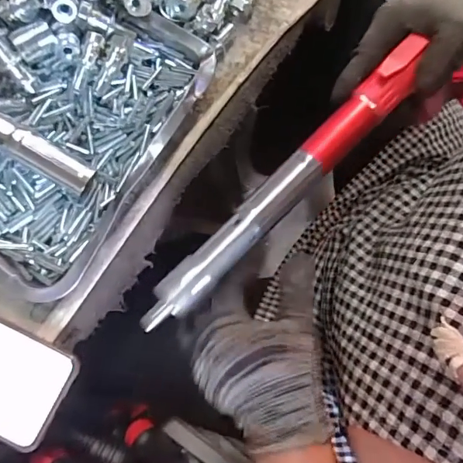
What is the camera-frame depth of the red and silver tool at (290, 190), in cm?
31.3
